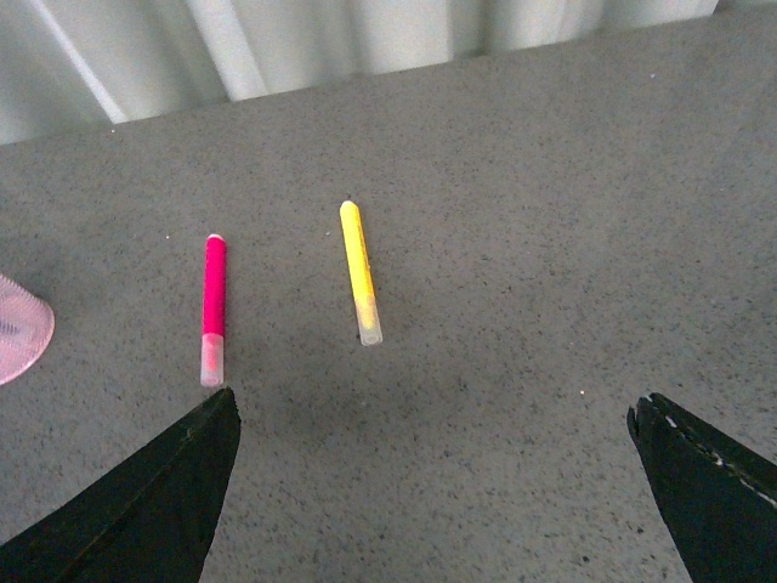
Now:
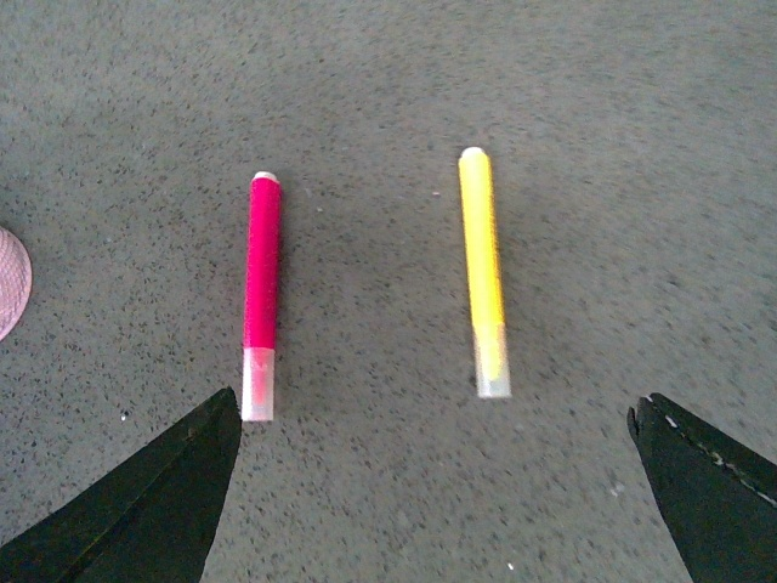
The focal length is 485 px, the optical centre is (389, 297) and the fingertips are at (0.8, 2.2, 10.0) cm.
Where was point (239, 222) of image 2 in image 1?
[199, 269]
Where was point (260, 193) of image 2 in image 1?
[212, 246]
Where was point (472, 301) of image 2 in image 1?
[352, 286]
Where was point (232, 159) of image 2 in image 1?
[194, 234]
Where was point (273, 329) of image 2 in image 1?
[222, 325]
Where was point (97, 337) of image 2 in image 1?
[100, 353]
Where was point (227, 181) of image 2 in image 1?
[191, 247]
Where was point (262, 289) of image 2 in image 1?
[215, 301]
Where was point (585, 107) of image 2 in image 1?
[419, 172]
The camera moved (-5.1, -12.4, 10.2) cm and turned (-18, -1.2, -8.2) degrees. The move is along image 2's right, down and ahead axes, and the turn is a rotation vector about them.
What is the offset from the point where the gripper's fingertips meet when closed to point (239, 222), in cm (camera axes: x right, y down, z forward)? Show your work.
Match in image 1: (199, 269)
Lens distortion: small
With the camera's turn undone = (199, 269) rotated by (18, 1.2, 8.2) degrees = (214, 80)
Shift in y = 80 - 222 = -142 px
Pixels from centre = 80 - 297 = -217 px
Depth = (focal length * move down - pixels from centre * move ahead) / shift = (485 * (-12.4) - (-217) * 10.2) / (-142) = (-6014 - (-2213.4)) / (-142) = -3800.6 / (-142) = 26.8 cm
Right of the camera = (x - centre x) * depth / focal length = (239 - 389) * 26.8 / 485 = -8.3 cm
Down from the camera = (y - centre y) * depth / focal length = (222 - 297) * 26.8 / 485 = -4.1 cm
Offset = (right, down, depth) - fingertips = (-8.3, -4.1, 26.8) - (0.8, 2.2, 10.0) = (-9.1, -6.3, 16.8) cm
Would the fingertips close on that exact spot? no
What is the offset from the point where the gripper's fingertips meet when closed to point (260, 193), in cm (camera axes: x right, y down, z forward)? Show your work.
Match in image 1: (212, 246)
Lens distortion: small
With the camera's turn undone = (212, 246) rotated by (18, 1.2, 8.2) degrees = (228, 55)
Shift in y = 55 - 193 = -138 px
Pixels from centre = 55 - 297 = -242 px
Depth = (focal length * move down - pixels from centre * move ahead) / shift = (485 * (-12.4) - (-242) * 10.2) / (-138) = (-6014 - (-2468.4)) / (-138) = -3545.6 / (-138) = 25.7 cm
Right of the camera = (x - centre x) * depth / focal length = (260 - 389) * 25.7 / 485 = -6.8 cm
Down from the camera = (y - centre y) * depth / focal length = (193 - 297) * 25.7 / 485 = -5.5 cm
Offset = (right, down, depth) - fingertips = (-6.8, -5.5, 25.7) - (0.8, 2.2, 10.0) = (-7.6, -7.7, 15.7) cm
Would the fingertips close on that exact spot? no
